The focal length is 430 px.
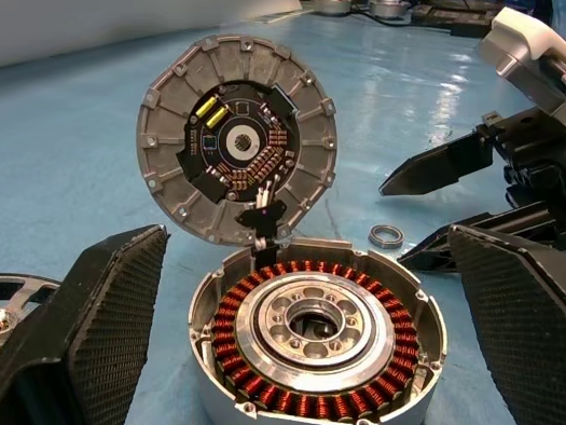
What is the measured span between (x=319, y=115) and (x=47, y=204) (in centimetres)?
19.5

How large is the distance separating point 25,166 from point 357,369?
0.30 meters

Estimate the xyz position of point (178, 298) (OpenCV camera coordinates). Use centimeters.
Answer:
(-5.1, 4.2, 20.8)

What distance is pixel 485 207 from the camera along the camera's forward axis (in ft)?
0.95

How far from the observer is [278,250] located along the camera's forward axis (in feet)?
0.64

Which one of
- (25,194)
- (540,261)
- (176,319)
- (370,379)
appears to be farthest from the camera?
(25,194)

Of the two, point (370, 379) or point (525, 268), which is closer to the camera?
point (525, 268)

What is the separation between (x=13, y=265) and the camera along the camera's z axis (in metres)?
0.22

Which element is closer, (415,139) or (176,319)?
(176,319)

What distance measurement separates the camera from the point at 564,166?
207 millimetres

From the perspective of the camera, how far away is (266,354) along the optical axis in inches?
5.78

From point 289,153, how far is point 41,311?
144 mm

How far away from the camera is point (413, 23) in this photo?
103.1 centimetres

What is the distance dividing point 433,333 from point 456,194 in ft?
0.57

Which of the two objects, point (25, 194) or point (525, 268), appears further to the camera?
point (25, 194)

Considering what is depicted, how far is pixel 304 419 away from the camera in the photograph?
0.12 metres

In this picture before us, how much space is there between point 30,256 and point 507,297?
236 mm

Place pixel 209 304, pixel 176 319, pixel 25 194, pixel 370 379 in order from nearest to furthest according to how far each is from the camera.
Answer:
pixel 370 379
pixel 209 304
pixel 176 319
pixel 25 194

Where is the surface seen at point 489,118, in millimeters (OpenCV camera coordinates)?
(122, -56, 250)

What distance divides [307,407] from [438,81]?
0.54 metres

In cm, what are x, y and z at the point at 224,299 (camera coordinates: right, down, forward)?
(-2.4, 3.6, 17.4)

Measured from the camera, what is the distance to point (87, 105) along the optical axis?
0.45 meters

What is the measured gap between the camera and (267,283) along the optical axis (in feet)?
0.58
